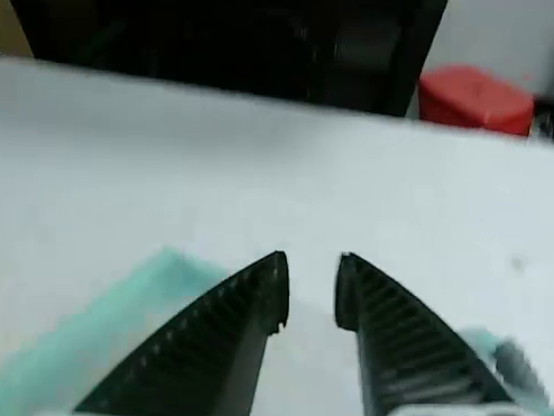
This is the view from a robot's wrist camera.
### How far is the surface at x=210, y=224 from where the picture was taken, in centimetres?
About 32.9 centimetres.

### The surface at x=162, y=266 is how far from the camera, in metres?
The depth is 0.268 metres.

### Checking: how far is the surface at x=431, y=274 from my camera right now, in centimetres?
31.6 centimetres or so.

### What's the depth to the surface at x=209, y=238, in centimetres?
It's roughly 31.9 centimetres from the lens.

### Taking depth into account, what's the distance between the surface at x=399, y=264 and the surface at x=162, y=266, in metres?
Approximately 0.147 metres.

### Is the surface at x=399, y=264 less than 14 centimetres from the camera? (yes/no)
No

